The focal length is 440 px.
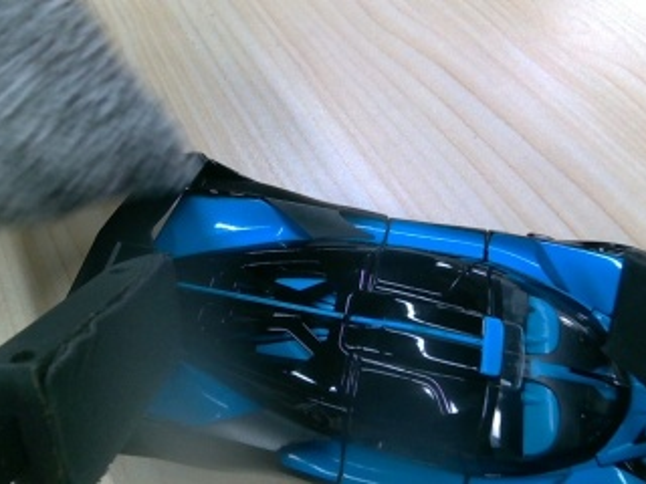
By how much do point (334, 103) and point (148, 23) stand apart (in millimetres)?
93

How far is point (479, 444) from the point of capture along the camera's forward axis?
82 mm

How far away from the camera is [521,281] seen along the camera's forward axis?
0.098 meters

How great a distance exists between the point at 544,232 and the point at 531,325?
4.6 centimetres

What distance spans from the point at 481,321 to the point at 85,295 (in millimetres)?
69

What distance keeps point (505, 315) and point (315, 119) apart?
0.098 meters

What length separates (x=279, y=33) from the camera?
0.588ft

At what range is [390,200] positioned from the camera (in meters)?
0.139

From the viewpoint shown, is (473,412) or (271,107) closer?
(473,412)

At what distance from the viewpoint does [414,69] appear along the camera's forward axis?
16.4cm

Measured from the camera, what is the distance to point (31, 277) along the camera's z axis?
139 millimetres

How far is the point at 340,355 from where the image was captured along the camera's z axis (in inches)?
3.40

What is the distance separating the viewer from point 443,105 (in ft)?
0.507

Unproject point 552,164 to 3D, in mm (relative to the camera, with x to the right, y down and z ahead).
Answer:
(76, -26, 140)

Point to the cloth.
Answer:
(19, 111)

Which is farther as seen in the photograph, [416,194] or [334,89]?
[334,89]

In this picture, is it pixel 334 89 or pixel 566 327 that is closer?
pixel 566 327

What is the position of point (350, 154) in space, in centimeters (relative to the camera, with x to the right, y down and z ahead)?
(0.9, -3.0, 14.9)
